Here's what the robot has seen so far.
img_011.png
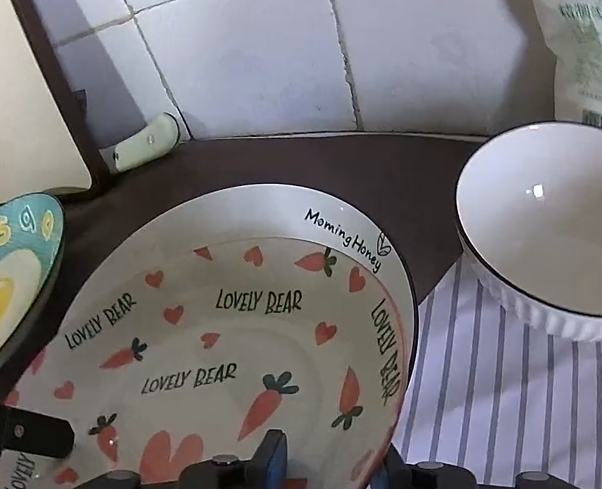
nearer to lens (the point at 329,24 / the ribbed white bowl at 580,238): the ribbed white bowl at 580,238
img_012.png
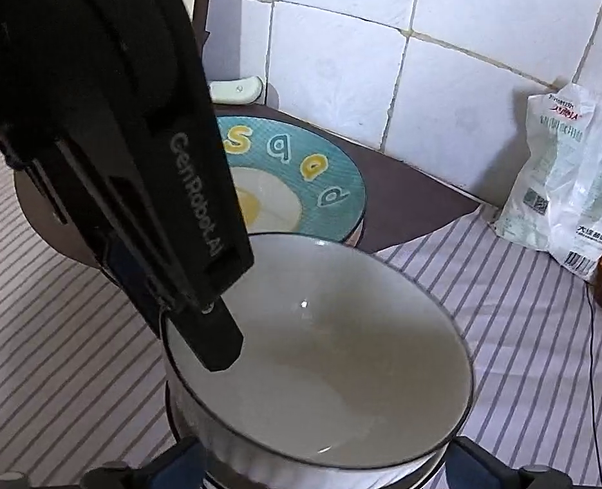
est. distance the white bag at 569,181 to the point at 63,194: 33.8cm
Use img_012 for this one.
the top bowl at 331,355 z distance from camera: 15.9cm
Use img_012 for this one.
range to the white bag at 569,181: 32.7cm
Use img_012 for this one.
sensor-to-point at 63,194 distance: 14.5cm
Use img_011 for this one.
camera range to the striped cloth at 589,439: 16.5cm
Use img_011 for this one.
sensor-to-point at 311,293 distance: 19.4cm
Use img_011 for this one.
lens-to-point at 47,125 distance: 34.1cm
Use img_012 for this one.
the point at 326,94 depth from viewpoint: 46.8cm
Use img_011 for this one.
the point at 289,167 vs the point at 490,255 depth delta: 12.2cm
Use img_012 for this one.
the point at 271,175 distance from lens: 37.0cm
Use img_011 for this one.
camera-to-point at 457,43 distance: 26.9cm
